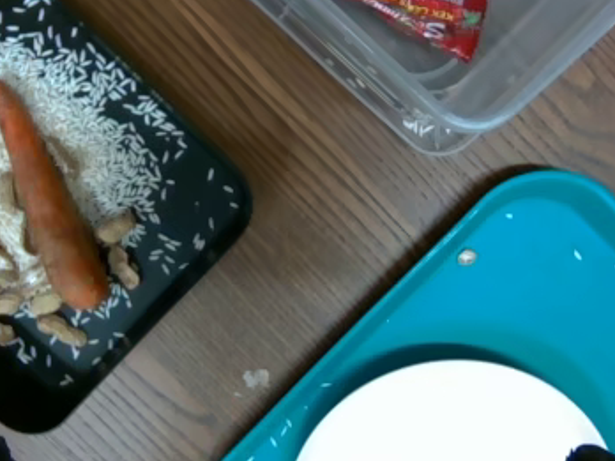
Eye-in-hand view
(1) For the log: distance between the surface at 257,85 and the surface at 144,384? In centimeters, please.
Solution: about 18.3cm
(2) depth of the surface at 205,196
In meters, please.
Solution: about 0.317m
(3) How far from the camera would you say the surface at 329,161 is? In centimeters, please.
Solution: about 31.6cm
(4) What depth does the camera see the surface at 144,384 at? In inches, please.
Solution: about 13.1in
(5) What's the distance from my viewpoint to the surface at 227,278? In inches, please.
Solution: about 12.8in
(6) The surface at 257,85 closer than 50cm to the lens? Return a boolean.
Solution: true
